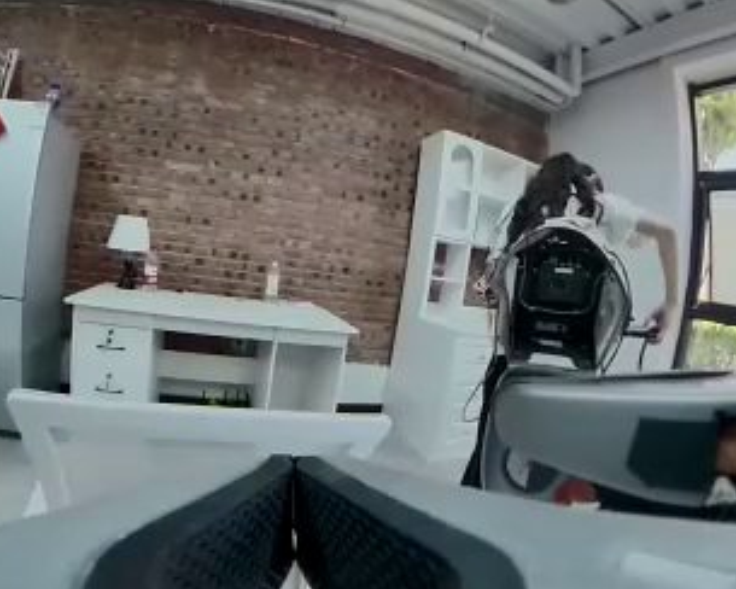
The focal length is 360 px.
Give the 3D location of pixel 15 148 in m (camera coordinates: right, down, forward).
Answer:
(-1.412, -0.605, 0.991)

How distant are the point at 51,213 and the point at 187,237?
751mm

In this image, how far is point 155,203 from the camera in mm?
1792

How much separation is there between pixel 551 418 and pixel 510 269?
110.2 centimetres

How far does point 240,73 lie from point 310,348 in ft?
5.593

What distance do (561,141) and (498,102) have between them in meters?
0.615

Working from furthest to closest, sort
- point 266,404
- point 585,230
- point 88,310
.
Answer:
point 266,404 > point 88,310 > point 585,230

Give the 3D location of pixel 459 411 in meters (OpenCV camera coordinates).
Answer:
(0.529, 0.658, 2.045)

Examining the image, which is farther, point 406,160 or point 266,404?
point 406,160

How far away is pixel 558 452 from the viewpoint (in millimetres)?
106

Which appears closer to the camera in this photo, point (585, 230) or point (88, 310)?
point (585, 230)

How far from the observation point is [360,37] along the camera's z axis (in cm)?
215.7

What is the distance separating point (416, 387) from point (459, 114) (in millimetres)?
1957

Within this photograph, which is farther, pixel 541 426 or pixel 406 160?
pixel 406 160

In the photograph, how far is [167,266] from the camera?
1868 mm

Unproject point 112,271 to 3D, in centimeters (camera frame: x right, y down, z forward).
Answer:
(-143.6, -12.3, 173.5)

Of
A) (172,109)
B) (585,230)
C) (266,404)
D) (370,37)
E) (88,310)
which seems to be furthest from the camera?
(370,37)

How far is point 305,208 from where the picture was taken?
2.166 metres

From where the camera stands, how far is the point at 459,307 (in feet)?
7.856

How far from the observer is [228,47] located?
1.830 m

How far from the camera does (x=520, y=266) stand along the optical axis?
1138 mm

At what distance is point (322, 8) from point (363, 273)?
1703 millimetres

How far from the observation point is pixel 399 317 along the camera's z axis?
96.64 inches
